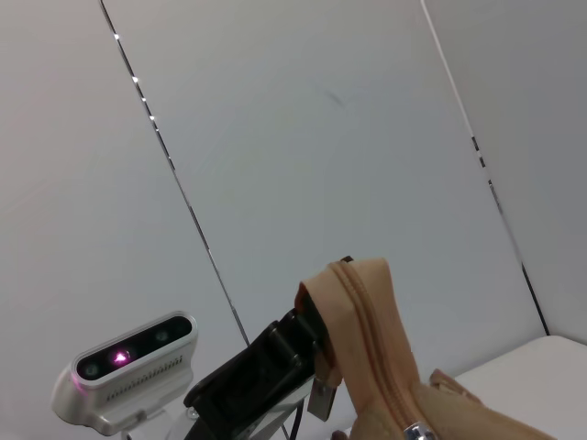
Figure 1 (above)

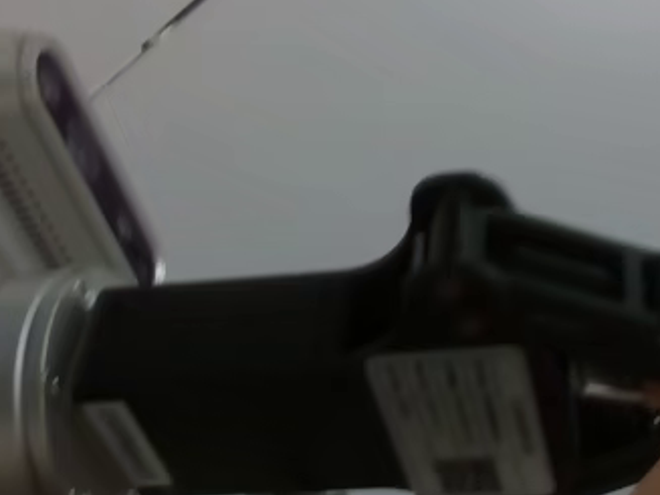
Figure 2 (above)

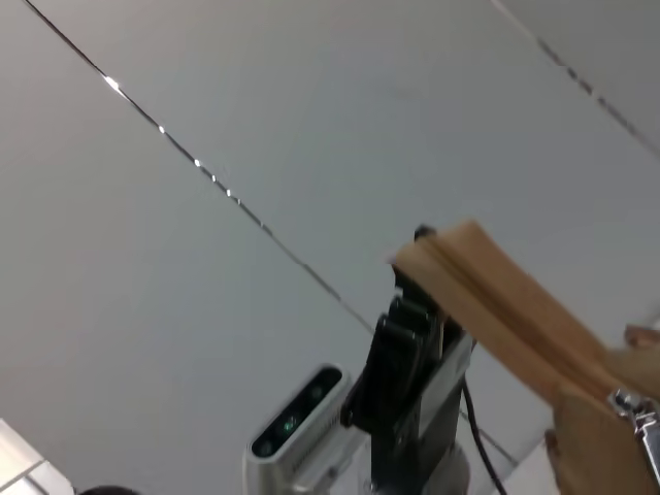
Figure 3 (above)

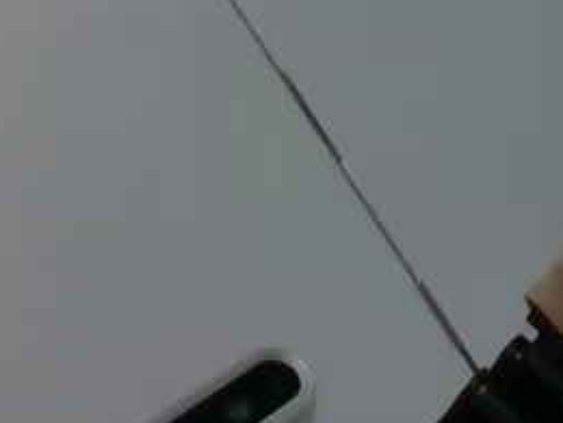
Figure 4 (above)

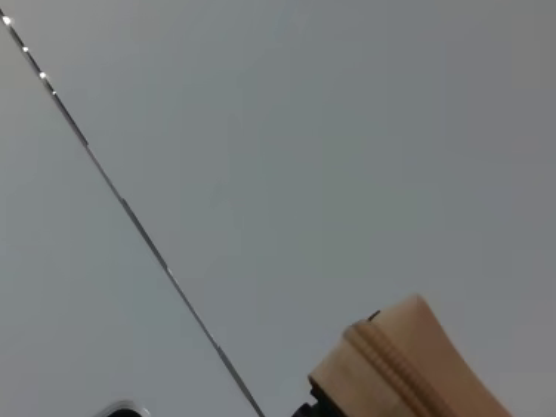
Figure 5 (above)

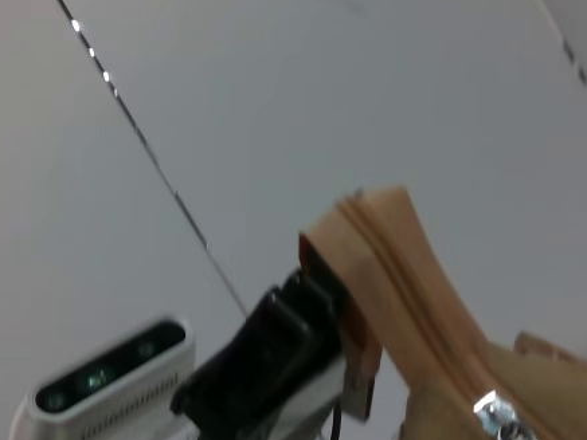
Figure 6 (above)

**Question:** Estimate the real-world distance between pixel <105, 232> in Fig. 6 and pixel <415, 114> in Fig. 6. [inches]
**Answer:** Approximately 12.3 in

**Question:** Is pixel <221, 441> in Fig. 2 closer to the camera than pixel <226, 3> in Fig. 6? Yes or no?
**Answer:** Yes

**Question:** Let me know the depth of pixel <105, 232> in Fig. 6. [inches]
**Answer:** Approximately 29.2 in

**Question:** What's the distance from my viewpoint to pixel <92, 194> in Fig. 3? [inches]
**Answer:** Approximately 29.3 in

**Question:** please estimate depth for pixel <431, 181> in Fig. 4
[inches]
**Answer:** Approximately 29.1 in

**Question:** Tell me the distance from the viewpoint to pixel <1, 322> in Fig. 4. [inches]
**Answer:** Approximately 29.6 in

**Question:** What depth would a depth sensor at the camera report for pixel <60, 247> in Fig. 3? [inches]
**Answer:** Approximately 29.2 in

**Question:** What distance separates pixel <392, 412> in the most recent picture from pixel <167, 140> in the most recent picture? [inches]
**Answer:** Approximately 13.1 in

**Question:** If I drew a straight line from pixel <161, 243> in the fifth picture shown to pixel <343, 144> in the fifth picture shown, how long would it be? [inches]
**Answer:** Approximately 6.7 in

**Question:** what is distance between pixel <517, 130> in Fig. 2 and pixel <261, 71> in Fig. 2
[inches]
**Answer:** Approximately 7.2 in

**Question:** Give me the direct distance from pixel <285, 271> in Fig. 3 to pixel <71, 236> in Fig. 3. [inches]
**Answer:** Approximately 10.0 in

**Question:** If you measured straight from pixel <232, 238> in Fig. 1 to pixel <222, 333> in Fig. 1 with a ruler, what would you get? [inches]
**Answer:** Approximately 5.0 in

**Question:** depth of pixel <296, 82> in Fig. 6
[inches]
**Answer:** Approximately 29.9 in

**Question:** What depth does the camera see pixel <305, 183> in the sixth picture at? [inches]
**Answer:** Approximately 30.2 in

